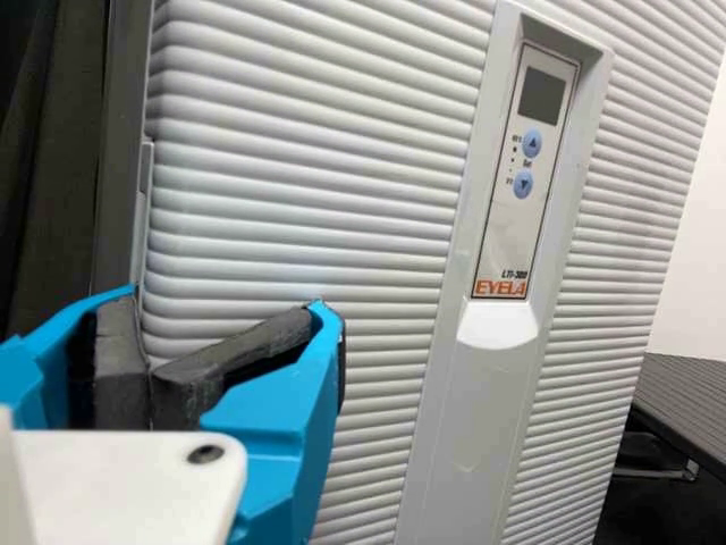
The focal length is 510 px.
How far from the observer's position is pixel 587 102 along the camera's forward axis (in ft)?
0.775

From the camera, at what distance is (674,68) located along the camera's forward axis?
26.3 centimetres

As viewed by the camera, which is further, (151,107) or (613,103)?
(613,103)

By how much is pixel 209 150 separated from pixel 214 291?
0.046 m

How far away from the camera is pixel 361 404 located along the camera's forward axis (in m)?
0.212

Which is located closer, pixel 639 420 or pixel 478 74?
pixel 478 74

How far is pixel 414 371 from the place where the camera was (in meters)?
0.222

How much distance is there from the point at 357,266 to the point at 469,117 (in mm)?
75

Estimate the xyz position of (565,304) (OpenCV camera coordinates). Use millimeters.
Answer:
(105, 19, 261)

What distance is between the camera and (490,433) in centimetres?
25.3

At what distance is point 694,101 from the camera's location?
279mm

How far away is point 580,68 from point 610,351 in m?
0.155

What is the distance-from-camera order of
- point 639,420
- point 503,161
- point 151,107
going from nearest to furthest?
1. point 151,107
2. point 503,161
3. point 639,420

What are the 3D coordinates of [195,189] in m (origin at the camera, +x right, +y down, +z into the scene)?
(-0.052, -0.025, 0.162)

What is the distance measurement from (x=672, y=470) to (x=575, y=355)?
1.117ft

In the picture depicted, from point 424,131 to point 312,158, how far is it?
0.048 m

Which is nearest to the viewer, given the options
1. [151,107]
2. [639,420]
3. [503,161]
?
[151,107]

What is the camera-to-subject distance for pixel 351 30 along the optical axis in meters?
0.174

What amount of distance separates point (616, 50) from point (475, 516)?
0.235 meters

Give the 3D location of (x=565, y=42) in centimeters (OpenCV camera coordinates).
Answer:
(8.9, -9.8, 22.2)

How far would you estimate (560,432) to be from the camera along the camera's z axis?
0.283 metres

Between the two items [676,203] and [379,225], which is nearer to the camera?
[379,225]

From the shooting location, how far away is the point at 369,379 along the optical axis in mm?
211
